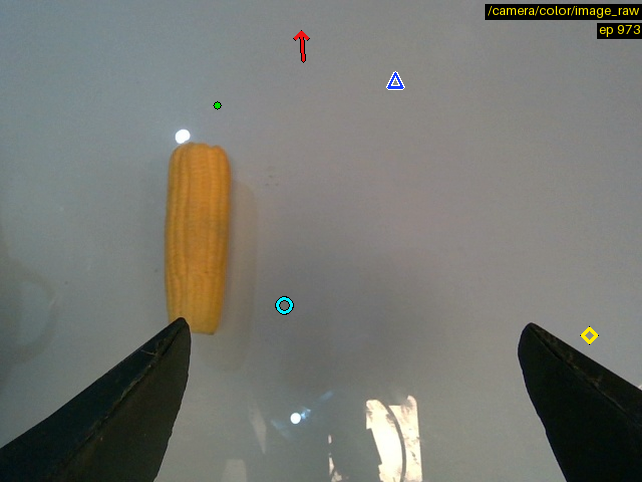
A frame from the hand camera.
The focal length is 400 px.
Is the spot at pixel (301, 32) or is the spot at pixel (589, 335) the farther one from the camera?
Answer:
spot at pixel (301, 32)
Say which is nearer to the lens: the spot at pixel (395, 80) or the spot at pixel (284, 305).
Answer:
spot at pixel (284, 305)
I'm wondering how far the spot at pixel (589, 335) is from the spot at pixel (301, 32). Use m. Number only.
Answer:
0.394
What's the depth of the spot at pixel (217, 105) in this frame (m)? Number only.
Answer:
0.390
